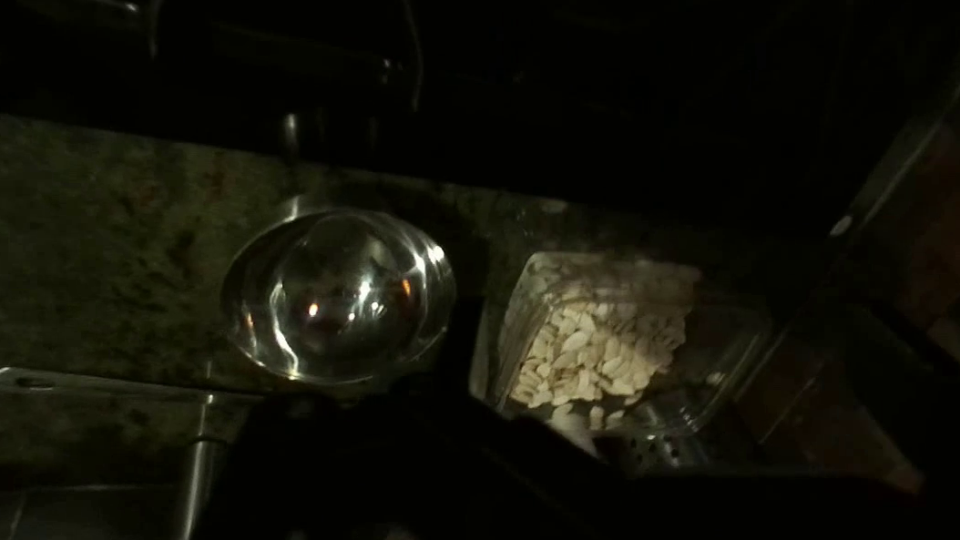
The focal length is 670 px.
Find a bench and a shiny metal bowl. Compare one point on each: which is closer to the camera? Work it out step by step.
Bench: pixel (106, 234), depth ~ 35.0 cm
Shiny metal bowl: pixel (341, 299), depth ~ 40.4 cm
Compare the depths: 35.0 < 40.4
Answer: bench
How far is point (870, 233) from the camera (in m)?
0.519
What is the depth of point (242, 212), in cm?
36.4
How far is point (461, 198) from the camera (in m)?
0.397
